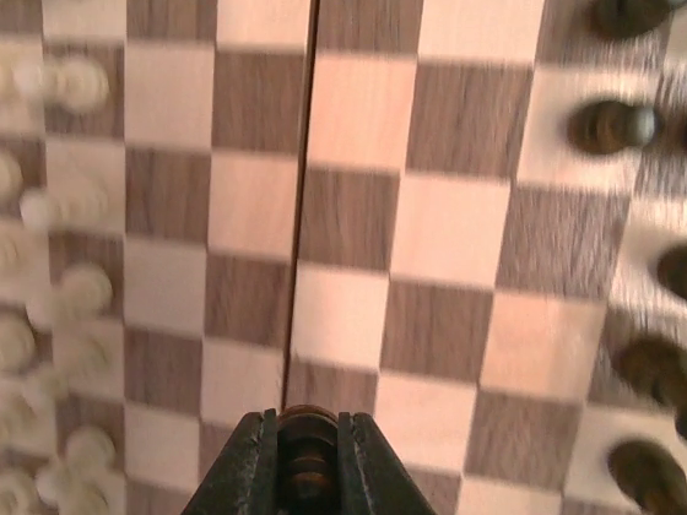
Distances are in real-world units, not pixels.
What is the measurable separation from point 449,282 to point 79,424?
146 millimetres

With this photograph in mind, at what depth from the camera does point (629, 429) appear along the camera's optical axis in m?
0.161

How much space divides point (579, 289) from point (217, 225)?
0.107m

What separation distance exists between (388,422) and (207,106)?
0.371 ft

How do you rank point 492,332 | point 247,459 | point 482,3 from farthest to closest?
1. point 492,332
2. point 482,3
3. point 247,459

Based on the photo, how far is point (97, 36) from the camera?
0.512ft

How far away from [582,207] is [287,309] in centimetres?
8.9

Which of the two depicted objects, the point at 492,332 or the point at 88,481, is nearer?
the point at 492,332

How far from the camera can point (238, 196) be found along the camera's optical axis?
16.1 centimetres

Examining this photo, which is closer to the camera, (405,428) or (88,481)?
(405,428)

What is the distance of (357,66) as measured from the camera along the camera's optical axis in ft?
0.483

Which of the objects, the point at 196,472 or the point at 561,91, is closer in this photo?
the point at 561,91

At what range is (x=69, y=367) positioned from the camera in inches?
7.22

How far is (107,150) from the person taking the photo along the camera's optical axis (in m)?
0.165

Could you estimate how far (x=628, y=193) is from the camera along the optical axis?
0.146 metres

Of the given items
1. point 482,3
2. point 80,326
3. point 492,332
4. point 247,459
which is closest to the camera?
point 247,459

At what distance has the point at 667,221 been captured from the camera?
146mm

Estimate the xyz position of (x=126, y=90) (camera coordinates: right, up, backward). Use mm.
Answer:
(-68, 52, -159)

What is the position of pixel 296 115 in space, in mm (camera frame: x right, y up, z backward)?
(-14, 41, -153)

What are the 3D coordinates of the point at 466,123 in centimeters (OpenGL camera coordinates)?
(3.3, 3.7, -14.7)

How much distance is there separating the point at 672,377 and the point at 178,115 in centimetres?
15.2

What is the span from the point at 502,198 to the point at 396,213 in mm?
29

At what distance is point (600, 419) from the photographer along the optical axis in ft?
0.529
